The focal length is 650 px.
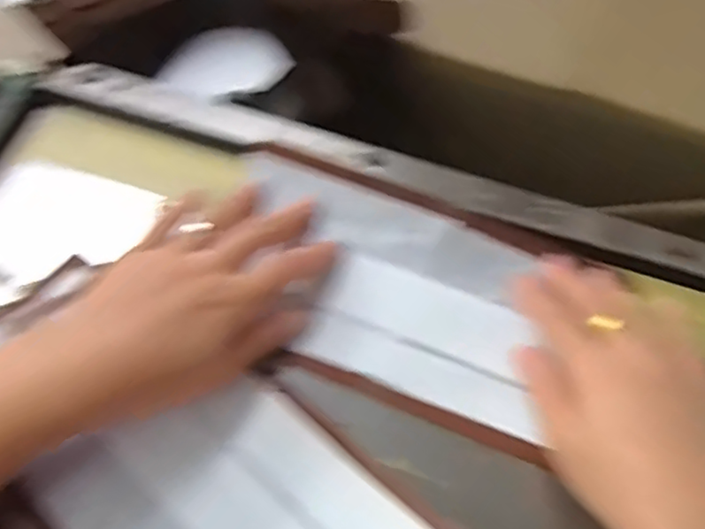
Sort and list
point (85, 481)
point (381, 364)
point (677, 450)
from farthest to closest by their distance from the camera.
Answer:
point (381, 364), point (85, 481), point (677, 450)

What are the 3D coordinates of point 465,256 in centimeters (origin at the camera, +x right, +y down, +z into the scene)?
(6.2, -0.4, 35.6)

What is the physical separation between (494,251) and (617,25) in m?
0.40

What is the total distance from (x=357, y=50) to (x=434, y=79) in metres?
0.07

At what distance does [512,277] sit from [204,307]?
0.16 metres

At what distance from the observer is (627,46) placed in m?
0.63

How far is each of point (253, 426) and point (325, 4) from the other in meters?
0.38

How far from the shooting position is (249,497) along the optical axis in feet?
0.99

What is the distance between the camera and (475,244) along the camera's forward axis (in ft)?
1.17

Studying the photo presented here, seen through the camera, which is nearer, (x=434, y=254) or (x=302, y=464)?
(x=302, y=464)

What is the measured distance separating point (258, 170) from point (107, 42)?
10.92 inches

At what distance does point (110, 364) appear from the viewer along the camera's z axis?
0.28 meters

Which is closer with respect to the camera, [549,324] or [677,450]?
[677,450]

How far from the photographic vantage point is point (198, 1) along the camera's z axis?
0.55 m

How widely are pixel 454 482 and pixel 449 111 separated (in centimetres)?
38.4

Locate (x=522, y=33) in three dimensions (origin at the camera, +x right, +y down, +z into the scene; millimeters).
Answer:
(162, -220, 620)

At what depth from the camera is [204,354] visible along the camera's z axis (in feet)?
0.99

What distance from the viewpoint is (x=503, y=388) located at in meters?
0.33

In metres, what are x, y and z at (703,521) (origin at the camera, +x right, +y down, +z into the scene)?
(0.132, 0.096, 0.242)

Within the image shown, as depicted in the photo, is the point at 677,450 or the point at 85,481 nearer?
the point at 677,450

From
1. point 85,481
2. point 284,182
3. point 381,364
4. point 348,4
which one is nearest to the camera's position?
point 85,481

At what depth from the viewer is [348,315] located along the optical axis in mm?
347

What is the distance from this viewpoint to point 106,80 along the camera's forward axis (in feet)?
1.35
